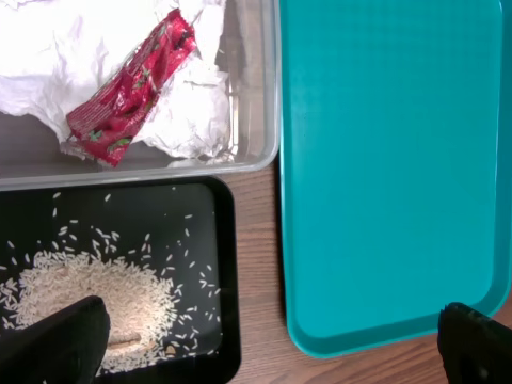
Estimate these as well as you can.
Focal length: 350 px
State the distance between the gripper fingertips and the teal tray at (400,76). The Euclidean distance from the gripper fingertips to the teal tray is 35 cm.
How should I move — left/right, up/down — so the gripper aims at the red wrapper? The in-plane displacement between the gripper axis and the red wrapper amounts to 12 cm left and 1 cm up.
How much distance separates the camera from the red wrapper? The picture puts the red wrapper at a depth of 24 cm.
